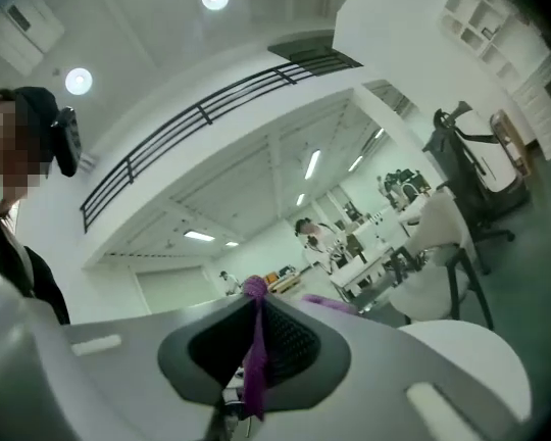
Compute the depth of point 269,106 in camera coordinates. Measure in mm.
1756
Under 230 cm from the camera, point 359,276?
yep
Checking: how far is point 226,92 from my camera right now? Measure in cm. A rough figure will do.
206
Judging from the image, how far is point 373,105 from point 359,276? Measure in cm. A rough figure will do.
245
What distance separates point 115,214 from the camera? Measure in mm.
1549
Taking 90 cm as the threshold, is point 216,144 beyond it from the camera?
yep
